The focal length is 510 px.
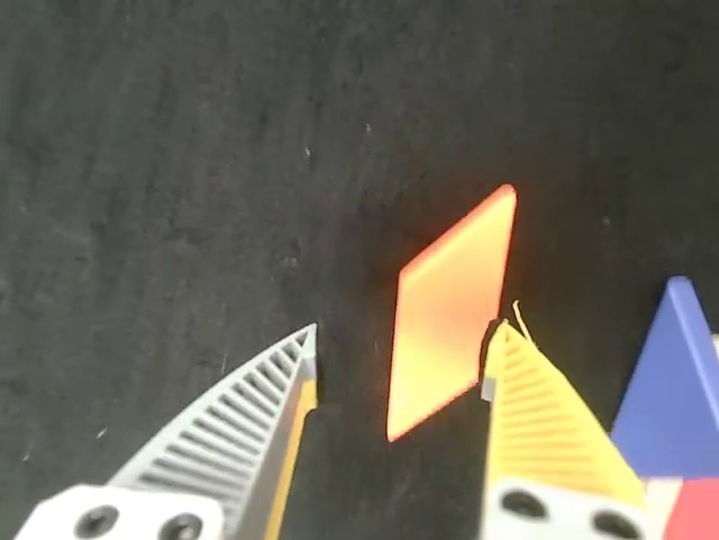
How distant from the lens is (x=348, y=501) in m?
0.163

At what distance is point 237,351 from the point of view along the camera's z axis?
0.468 ft

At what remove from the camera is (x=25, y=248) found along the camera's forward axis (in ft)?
0.427

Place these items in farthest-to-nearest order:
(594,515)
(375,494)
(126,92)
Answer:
(375,494)
(126,92)
(594,515)

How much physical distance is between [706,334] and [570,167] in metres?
0.054

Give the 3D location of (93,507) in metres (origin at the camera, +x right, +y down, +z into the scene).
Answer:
(-0.037, 0.033, 0.071)

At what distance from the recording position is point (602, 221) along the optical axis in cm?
13.3

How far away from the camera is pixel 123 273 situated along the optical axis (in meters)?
0.133

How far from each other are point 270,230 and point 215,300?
2.5cm

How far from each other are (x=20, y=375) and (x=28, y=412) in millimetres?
13

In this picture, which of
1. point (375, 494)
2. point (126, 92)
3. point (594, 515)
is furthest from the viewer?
point (375, 494)

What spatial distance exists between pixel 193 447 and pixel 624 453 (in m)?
0.125

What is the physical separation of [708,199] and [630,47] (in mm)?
45

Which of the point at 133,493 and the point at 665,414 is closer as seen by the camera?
the point at 133,493

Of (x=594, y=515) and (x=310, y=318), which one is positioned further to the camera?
(x=310, y=318)

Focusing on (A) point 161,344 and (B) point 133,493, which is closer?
(B) point 133,493

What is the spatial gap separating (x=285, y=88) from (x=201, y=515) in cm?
9.0

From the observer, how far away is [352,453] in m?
0.157

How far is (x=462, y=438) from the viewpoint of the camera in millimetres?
157

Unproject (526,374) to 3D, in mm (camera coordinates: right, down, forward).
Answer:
(35, 22, 106)

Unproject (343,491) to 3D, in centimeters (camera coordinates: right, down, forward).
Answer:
(-0.5, 7.0, 16.2)

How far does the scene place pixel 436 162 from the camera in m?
0.126

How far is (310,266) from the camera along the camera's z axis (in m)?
0.134
